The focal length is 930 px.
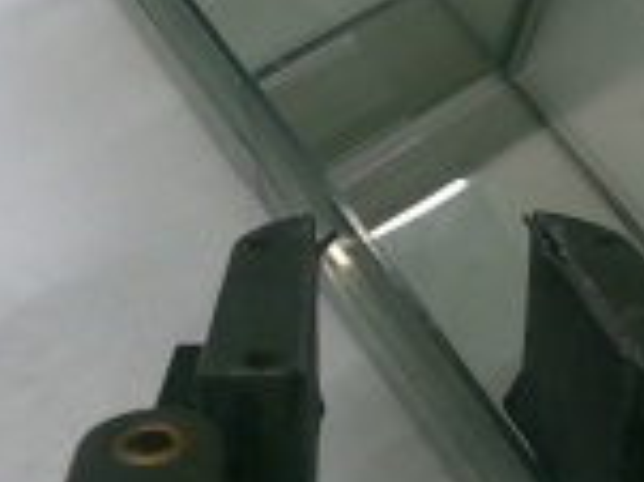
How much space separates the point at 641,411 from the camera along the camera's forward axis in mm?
69

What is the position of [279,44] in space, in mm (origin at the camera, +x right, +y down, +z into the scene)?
(-7, -33, 155)

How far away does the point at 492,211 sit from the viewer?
0.476 ft

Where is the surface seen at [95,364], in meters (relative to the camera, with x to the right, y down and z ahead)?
(-0.033, 0.018, 0.136)

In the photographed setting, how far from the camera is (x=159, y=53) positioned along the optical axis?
153 millimetres

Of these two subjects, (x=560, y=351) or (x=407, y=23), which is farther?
(x=407, y=23)

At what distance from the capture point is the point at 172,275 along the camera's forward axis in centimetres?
14.1

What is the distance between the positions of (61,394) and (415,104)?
0.226 feet

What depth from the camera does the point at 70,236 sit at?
14.3cm

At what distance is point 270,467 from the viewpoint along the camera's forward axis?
7.2 centimetres

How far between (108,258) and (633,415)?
0.092 meters

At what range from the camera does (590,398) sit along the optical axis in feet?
0.254

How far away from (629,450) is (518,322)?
0.225 ft

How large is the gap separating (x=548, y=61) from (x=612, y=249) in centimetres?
6.1

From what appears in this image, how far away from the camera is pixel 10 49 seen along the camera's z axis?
156 mm

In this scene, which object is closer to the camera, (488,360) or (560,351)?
(560,351)

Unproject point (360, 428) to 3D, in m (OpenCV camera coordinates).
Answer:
(0.006, 0.027, 0.133)

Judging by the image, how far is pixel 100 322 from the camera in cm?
13.8

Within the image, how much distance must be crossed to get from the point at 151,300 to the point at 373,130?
0.141ft

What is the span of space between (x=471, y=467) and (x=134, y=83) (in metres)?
0.081
